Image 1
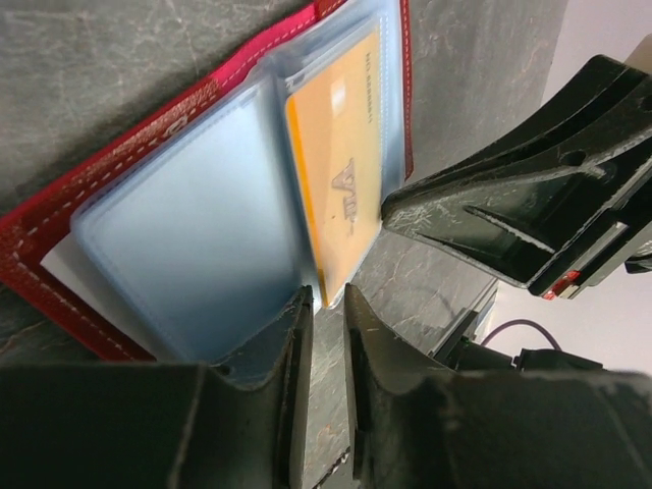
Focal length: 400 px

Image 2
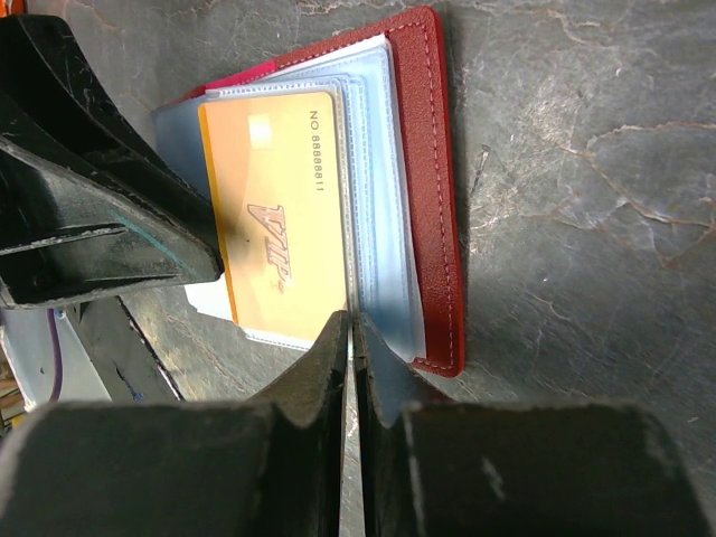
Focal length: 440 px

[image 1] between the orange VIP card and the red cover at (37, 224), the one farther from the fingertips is the red cover.
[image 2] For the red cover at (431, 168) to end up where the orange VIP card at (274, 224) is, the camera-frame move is 5 cm to the left, 1 cm down and 4 cm forward.
